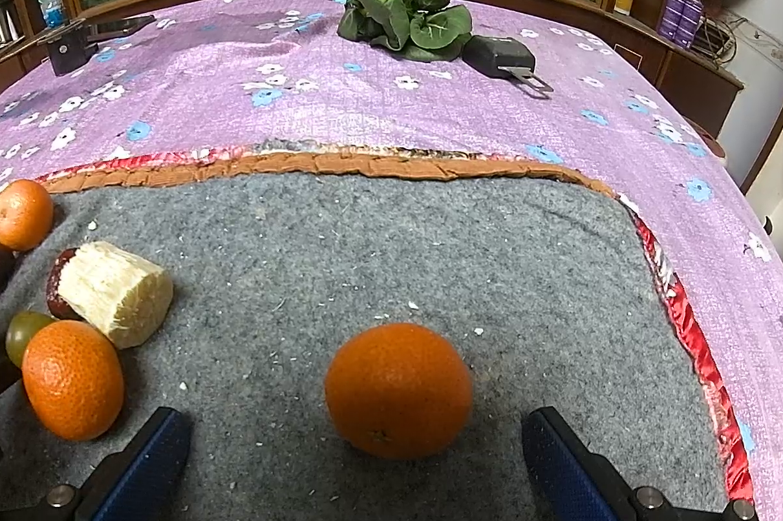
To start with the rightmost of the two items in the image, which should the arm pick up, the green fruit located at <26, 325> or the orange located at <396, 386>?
the orange
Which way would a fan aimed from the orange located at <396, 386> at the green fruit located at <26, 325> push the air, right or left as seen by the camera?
left
